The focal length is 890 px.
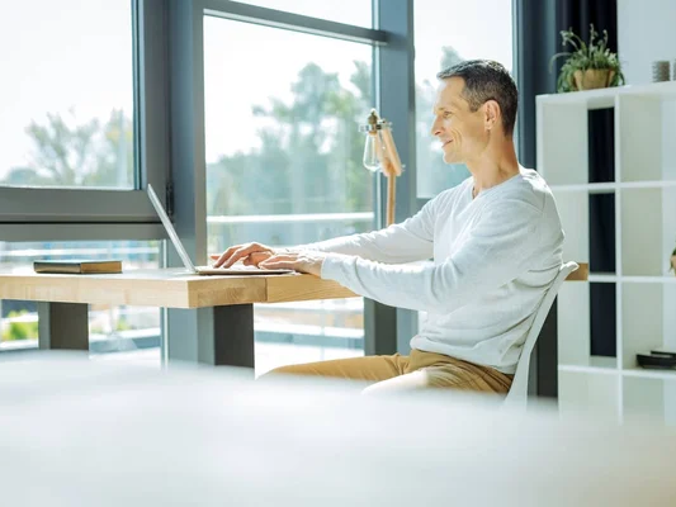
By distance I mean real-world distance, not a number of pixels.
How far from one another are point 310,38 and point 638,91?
4.34ft

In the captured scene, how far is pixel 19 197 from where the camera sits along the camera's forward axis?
97.3 inches

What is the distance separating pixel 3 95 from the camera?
2441mm

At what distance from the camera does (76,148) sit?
263 centimetres

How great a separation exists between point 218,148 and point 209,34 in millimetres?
373

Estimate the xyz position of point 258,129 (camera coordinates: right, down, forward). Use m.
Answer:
(-0.28, -0.43, 3.12)

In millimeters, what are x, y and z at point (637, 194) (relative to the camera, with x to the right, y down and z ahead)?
(1224, -241, 3658)

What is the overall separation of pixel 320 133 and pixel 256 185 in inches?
14.7

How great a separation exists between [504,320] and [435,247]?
14.9 inches

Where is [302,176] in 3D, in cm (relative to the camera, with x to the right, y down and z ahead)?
(-13, -28, 329)

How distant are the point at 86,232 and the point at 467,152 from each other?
1187 mm

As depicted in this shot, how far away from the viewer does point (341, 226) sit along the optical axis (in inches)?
135

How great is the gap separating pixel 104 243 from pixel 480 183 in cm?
122

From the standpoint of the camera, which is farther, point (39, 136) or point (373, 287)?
point (39, 136)

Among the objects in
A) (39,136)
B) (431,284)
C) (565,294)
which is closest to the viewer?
(431,284)

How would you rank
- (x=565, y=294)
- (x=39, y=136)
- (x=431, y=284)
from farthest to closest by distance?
(x=565, y=294), (x=39, y=136), (x=431, y=284)

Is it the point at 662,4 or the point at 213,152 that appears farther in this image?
the point at 662,4

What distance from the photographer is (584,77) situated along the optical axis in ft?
12.2

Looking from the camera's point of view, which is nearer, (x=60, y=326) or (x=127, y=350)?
(x=60, y=326)

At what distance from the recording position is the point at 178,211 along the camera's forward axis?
2866 millimetres

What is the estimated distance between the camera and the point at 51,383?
0.88 ft

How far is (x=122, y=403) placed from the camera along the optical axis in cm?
24

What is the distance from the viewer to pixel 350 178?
3486mm
